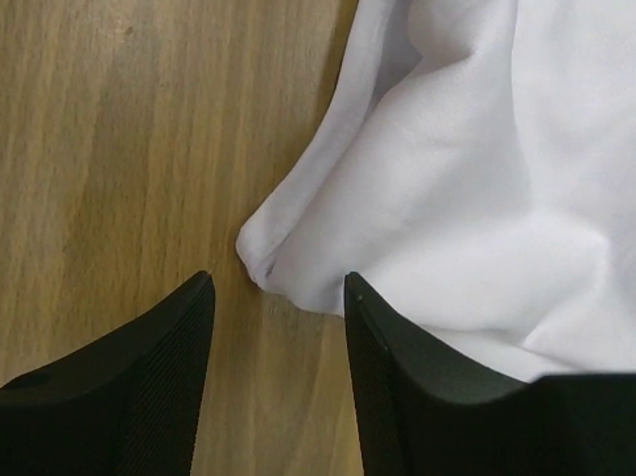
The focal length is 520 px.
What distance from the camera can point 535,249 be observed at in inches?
7.58

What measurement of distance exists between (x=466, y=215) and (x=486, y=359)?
0.186 ft

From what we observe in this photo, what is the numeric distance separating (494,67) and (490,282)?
0.256ft

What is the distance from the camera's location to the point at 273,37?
180 mm

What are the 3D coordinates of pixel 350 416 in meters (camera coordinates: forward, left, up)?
(0.207, -0.013, -0.070)

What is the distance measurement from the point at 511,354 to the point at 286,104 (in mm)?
124

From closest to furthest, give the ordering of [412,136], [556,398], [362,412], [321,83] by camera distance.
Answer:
1. [556,398]
2. [362,412]
3. [412,136]
4. [321,83]

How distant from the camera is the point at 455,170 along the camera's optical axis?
15.6cm

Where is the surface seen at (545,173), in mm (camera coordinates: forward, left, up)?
(196, -86, 24)

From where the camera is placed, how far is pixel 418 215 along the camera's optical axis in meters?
0.161

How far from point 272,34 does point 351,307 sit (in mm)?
103

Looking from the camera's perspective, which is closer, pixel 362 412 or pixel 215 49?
pixel 362 412

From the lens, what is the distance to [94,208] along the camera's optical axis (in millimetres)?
168

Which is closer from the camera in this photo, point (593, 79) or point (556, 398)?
point (556, 398)

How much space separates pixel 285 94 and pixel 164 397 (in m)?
0.120

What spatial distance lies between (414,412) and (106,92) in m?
0.146

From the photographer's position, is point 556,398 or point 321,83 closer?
point 556,398

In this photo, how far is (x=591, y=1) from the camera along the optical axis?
195 millimetres

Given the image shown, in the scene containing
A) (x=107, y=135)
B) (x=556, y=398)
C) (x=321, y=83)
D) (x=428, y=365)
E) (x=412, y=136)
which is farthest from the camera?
(x=321, y=83)

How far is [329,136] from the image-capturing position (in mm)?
189

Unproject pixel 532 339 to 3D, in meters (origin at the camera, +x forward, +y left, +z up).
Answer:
(0.201, -0.082, -0.039)

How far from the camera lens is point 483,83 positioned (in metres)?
0.140

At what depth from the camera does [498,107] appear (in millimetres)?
147
